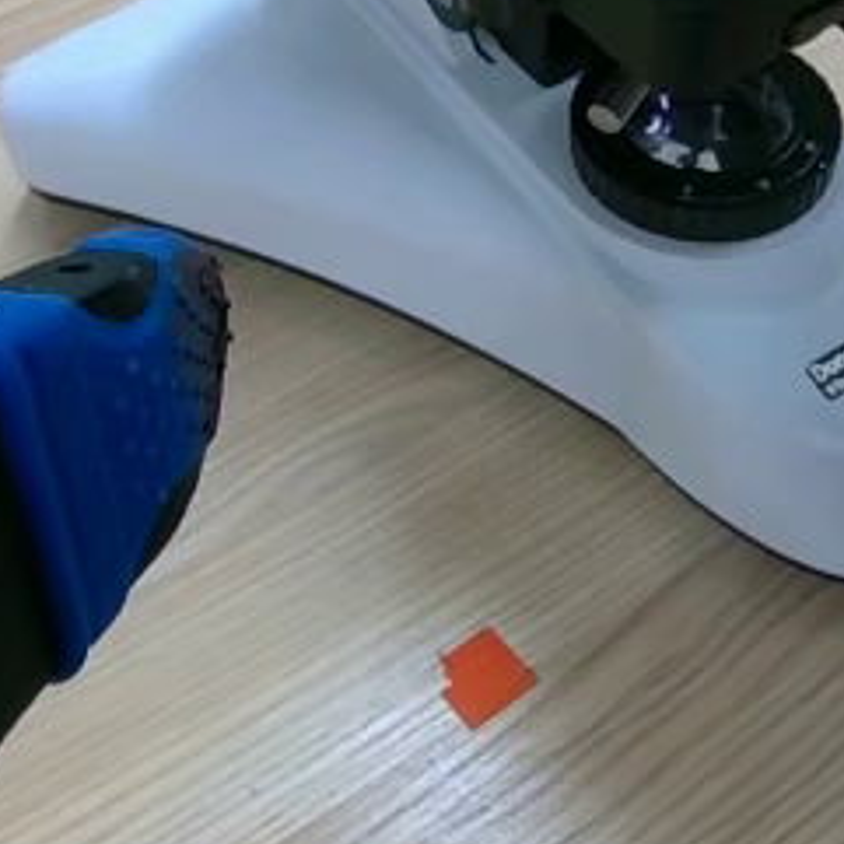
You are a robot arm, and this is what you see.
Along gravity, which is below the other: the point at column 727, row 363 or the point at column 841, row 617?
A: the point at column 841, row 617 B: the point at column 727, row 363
A
